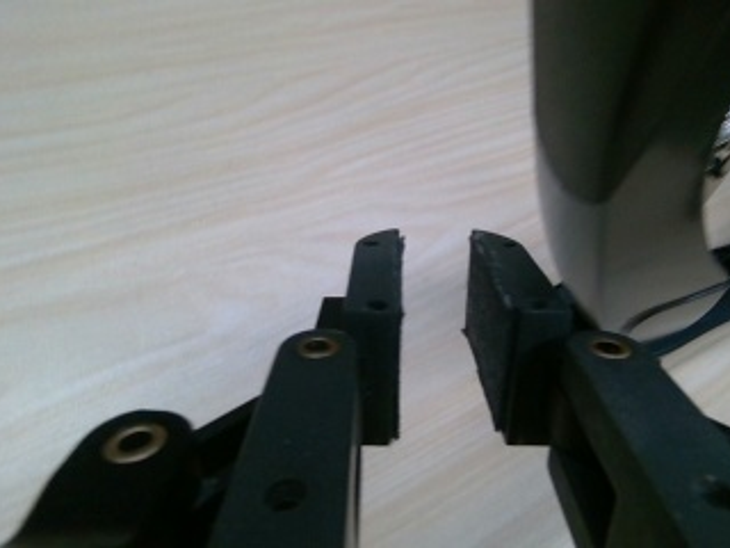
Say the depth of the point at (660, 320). 16.0 centimetres.
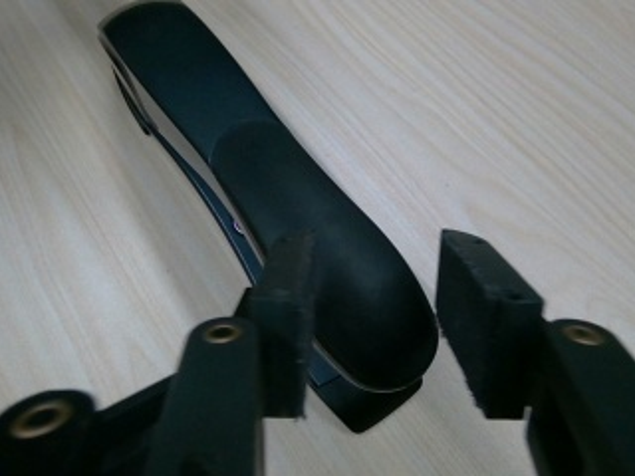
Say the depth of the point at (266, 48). 27.0 centimetres.
